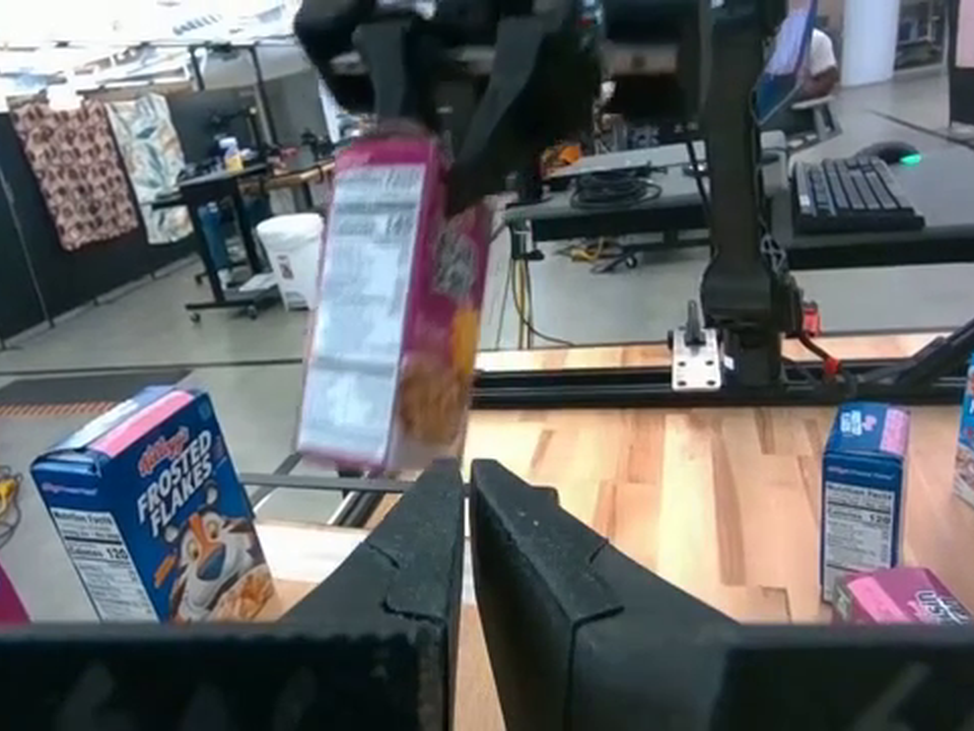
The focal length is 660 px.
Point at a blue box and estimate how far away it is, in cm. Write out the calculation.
Location: (141, 488)
Endpoints: (67, 554), (243, 486)
Size in pixels = √((243 - 67)² + (554 - 486)²) = 189 px
True size ≈ 8.2 cm
Depth = focal length × true size / size in pixels = 660 × 8.2 / 189 = 28.6 cm
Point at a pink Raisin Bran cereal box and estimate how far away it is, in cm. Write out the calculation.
Location: (406, 254)
Endpoints: (377, 468), (420, 132)
Size in pixels = √((420 - 377)² + (468 - 132)²) = 339 px
True size ≈ 12.2 cm
Depth = focal length × true size / size in pixels = 660 × 12.2 / 339 = 23.8 cm
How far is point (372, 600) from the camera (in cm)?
6.2
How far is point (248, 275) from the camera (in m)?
4.968
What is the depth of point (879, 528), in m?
0.409
